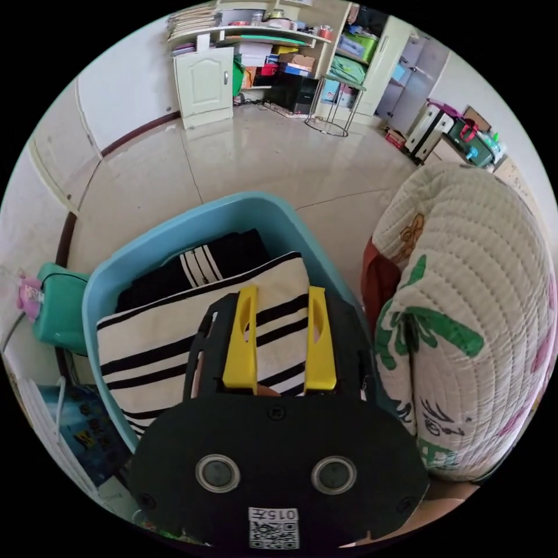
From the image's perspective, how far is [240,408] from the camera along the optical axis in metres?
0.046

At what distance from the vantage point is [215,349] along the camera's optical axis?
0.244ft

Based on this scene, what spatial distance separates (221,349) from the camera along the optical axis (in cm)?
7.4

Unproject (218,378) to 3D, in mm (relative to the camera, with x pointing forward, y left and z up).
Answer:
(62, 28, -41)

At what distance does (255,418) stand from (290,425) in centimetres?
1.2

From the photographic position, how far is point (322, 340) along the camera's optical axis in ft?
0.259

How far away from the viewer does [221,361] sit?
69 millimetres

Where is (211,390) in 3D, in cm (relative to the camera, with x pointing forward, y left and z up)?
(5.7, 2.9, -4.5)

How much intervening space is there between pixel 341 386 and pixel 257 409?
0.118 feet

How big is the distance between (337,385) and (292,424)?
0.092ft

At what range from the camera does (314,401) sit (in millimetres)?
48

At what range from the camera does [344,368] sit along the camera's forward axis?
66 millimetres

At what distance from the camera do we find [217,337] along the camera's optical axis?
0.262ft

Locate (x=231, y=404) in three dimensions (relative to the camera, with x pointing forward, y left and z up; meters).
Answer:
(0.047, 0.017, -0.043)

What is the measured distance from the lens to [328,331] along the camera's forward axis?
8.4 cm
